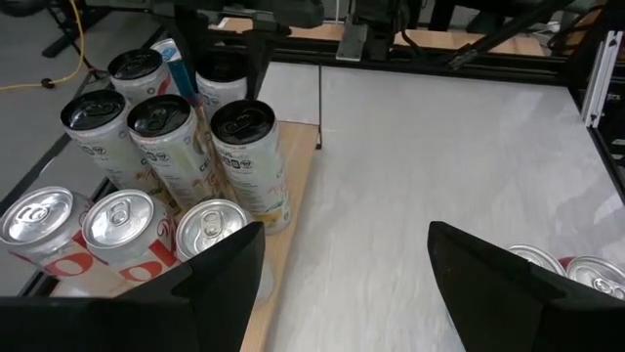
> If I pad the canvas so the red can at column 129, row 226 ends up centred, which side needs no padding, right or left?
Right.
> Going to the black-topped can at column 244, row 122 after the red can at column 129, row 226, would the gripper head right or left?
Right.
